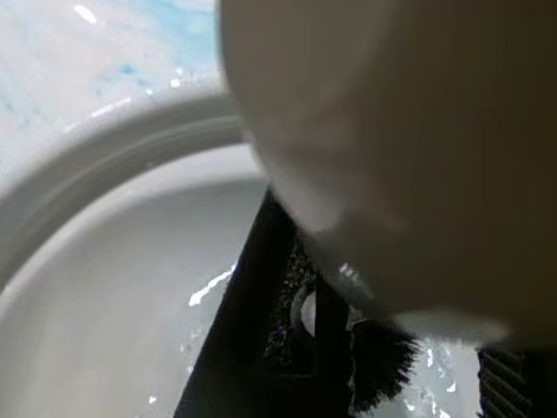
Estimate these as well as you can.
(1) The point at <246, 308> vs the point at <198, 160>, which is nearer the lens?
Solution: the point at <246, 308>
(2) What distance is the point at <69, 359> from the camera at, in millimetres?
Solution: approximately 366 mm
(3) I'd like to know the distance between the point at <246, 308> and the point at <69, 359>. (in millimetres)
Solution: approximately 290 mm
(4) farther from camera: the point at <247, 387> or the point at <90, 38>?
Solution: the point at <90, 38>
